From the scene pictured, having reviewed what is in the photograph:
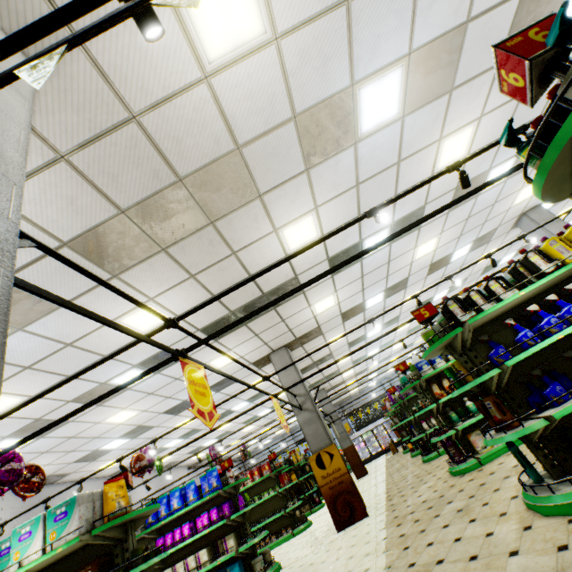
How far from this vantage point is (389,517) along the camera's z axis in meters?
5.80

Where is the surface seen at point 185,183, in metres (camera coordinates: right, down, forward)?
(-1.38, -1.41, 3.94)

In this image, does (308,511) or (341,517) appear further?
(308,511)

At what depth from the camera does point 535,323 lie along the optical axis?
3602 millimetres

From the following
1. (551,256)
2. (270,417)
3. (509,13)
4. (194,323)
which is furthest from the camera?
(270,417)

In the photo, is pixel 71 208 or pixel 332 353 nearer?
pixel 71 208

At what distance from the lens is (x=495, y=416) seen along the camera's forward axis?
134 inches

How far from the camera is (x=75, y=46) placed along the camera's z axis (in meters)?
1.08

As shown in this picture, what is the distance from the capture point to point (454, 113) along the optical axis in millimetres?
5039

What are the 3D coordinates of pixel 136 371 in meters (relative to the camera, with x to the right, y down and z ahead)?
(-3.73, 2.13, 7.12)

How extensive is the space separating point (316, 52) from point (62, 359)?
22.1 feet

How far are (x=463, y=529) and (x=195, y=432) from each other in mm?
12406

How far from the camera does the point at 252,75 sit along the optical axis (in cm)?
329

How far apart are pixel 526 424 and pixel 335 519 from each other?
579 centimetres

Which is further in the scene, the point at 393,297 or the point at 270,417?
the point at 270,417

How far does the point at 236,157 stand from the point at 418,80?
2.96 m

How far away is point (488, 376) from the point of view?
3.31 meters

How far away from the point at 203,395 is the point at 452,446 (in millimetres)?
5928

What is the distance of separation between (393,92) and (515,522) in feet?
18.4

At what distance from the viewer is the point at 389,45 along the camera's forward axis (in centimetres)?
368

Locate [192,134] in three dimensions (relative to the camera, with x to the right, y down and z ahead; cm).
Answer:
(-114, -185, 350)

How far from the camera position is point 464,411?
6.63 metres

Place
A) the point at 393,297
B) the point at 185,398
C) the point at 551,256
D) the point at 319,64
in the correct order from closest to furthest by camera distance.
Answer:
the point at 319,64 → the point at 551,256 → the point at 185,398 → the point at 393,297
